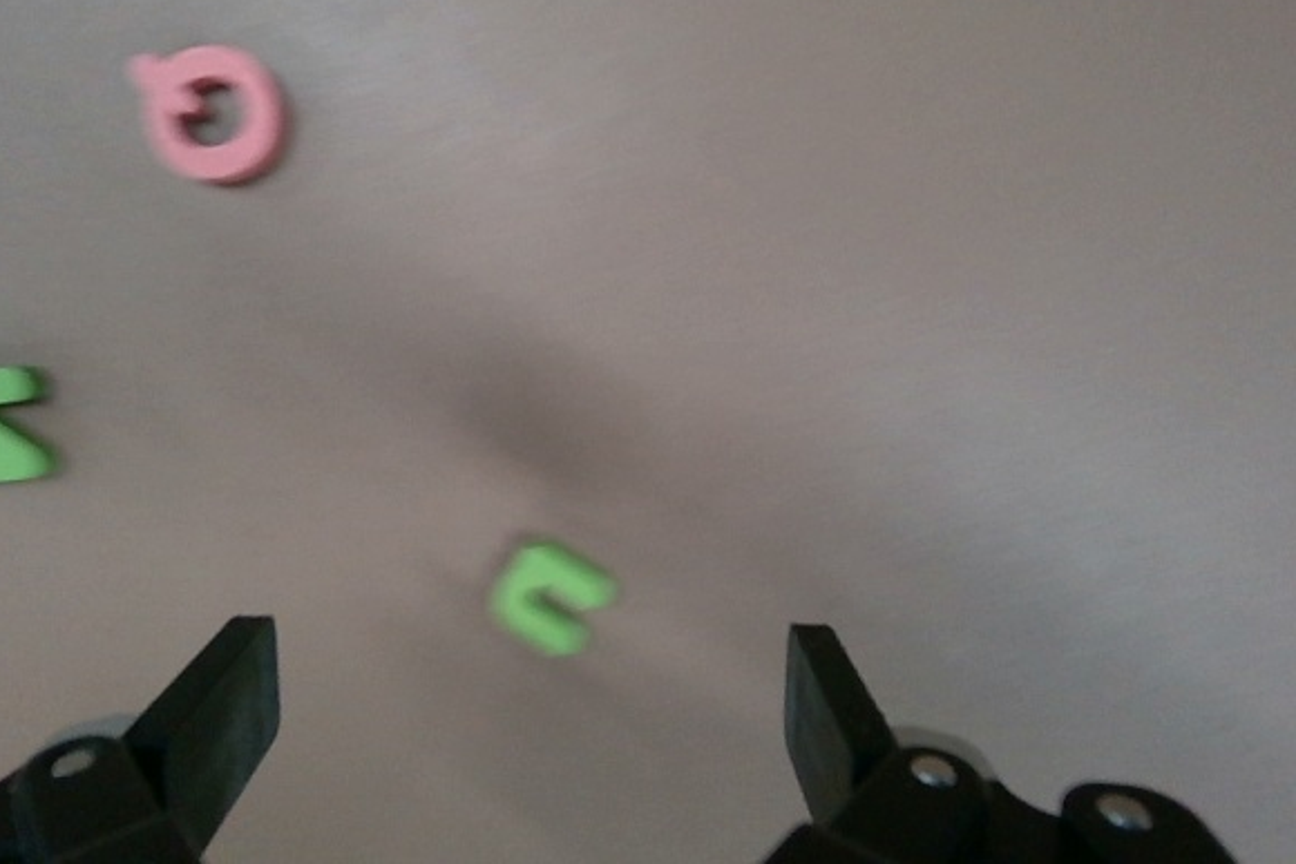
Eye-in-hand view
Suppose a haze effect is added that grows stronger toward the bottom of the picture; which of the small green C-shaped letter near column 548, row 592 or the pink round letter near column 213, row 117 looks hazier? Answer: the small green C-shaped letter
In an unmirrored copy of the camera image, which side of the pink round letter near column 213, row 117 would the small green C-shaped letter near column 548, row 592 appear on: left or right? Answer: right
On a slide of this picture viewed from its printed side, which way from the pink round letter near column 213, row 117 is the small green C-shaped letter near column 548, row 592, left or right? Answer: right
